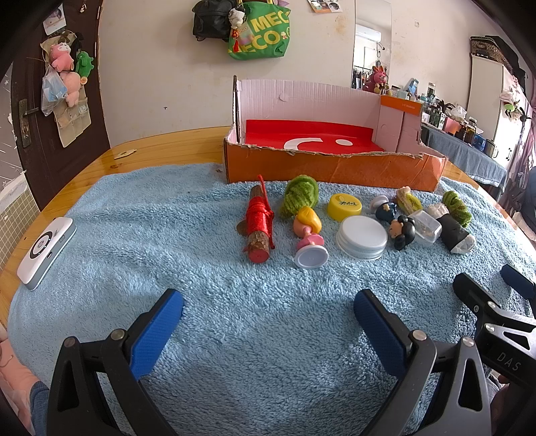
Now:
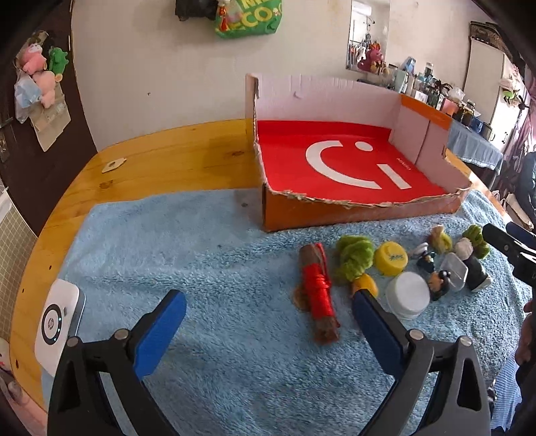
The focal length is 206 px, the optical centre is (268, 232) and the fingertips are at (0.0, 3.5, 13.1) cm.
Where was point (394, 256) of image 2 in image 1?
[345, 202]
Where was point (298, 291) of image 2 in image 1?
[242, 222]
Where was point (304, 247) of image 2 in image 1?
[253, 187]
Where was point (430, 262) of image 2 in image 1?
[389, 210]
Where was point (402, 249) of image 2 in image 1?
[356, 199]
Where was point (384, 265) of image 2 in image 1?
[334, 209]
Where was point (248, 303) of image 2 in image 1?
[197, 227]
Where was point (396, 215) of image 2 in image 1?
[359, 182]
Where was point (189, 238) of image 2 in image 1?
[169, 190]
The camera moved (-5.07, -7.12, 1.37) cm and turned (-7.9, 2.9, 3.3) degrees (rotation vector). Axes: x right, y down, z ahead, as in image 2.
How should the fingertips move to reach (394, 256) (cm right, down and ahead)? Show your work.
Match in image 1: (345, 202)
Lens distortion: large, but it has little effect on this depth
With the camera's turn undone = (345, 202) rotated by (7.9, -2.9, -3.3) degrees = (333, 169)
Disparity in y = 169 − 256 = -87 px
Pixels from centre = 169 − 232 = -63 px
Depth = (focal length × move down − pixels from centre × move ahead) / disparity = (206 × (-7.12) − (-63) × 1.37) / (-87) = (-1466.72 − (-86.31)) / (-87) = -1380.41 / (-87) = 15.9 cm
Right of the camera ≈ 11.3 cm
Down from the camera ≈ 2.1 cm
From the fingertips = (right, down, depth) − fingertips = (11.3, 2.1, 15.9) − (0.0, 3.5, 13.1) = (11.3, -1.4, 2.8) cm
Would the fingertips close on that exact spot? no
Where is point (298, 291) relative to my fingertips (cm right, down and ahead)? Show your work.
Match in image 1: (242, 222)
Lens distortion: small
With the camera's turn undone = (242, 222) rotated by (7.9, -2.9, -3.3) degrees = (229, 195)
Disparity in y = 195 − 291 = -96 px
Pixels from centre = 195 − 232 = -37 px
Depth = (focal length × move down − pixels from centre × move ahead) / disparity = (206 × (-7.12) − (-37) × 1.37) / (-96) = (-1466.72 − (-50.69)) / (-96) = -1416.03 / (-96) = 14.8 cm
Right of the camera ≈ 2.2 cm
Down from the camera ≈ 4.4 cm
From the fingertips = (right, down, depth) − fingertips = (2.2, 4.4, 14.8) − (0.0, 3.5, 13.1) = (2.2, 0.9, 1.7) cm
Would the fingertips close on that exact spot? maybe
